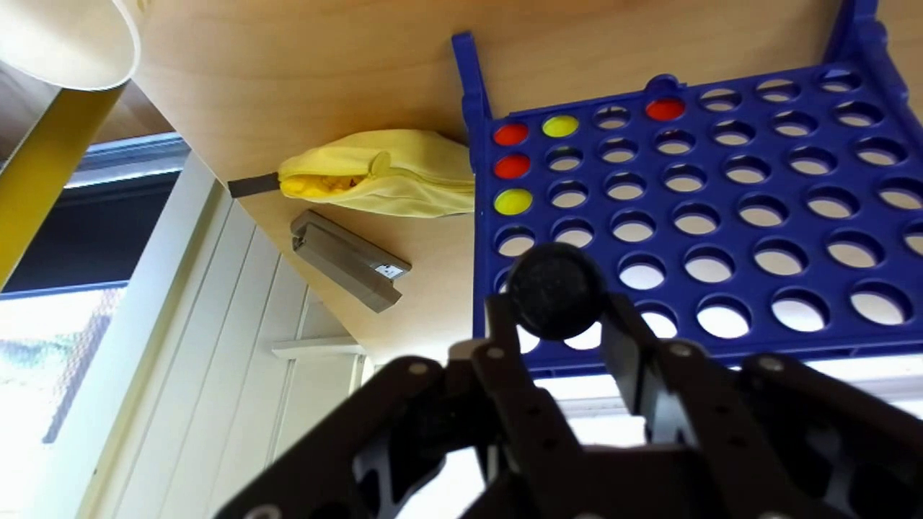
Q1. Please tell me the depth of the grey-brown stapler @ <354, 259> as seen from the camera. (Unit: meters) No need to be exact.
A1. 0.57m, roughly.

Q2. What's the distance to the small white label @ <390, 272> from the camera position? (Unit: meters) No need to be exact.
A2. It's about 0.61m away.

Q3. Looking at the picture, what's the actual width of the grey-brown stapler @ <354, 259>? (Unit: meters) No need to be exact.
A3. Best guess: 0.06m.

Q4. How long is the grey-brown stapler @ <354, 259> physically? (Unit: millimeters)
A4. It comes to about 134mm.

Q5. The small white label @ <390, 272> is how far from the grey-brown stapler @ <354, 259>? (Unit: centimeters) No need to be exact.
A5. I get 5cm.

